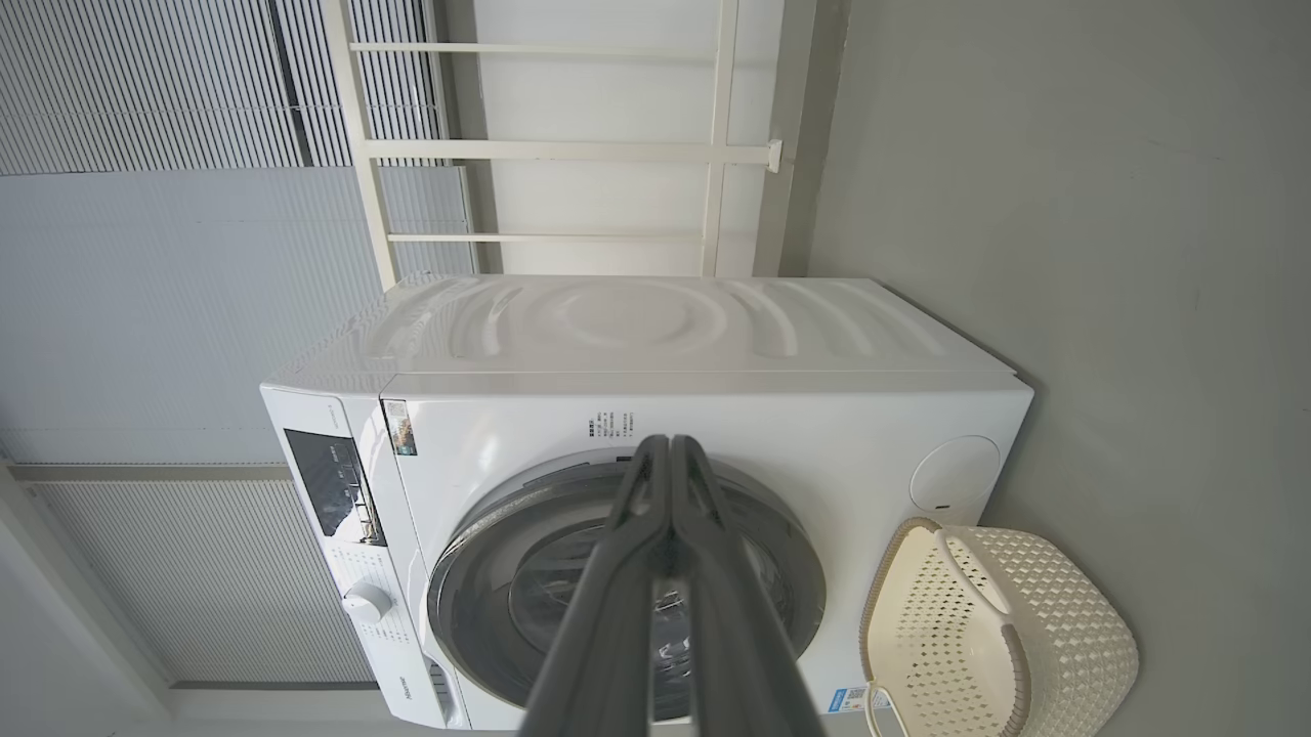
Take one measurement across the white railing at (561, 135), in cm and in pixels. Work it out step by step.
True size ≈ 77.8 cm
Edge pixels: (349, 145), (727, 128)
Apparent size = √((727 − 349)² + (145 − 128)²) = 378 px
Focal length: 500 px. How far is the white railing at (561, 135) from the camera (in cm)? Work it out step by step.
Depth = focal length × true size ÷ apparent size = 500 × 77.8 ÷ 378 = 102.9 cm
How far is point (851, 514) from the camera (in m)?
0.56
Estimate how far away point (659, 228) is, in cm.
119.8
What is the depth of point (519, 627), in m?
0.61
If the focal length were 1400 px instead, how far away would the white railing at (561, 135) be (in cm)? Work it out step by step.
Depth = focal length × true size ÷ apparent size = 1400 × 77.8 ÷ 378 = 288.1 cm
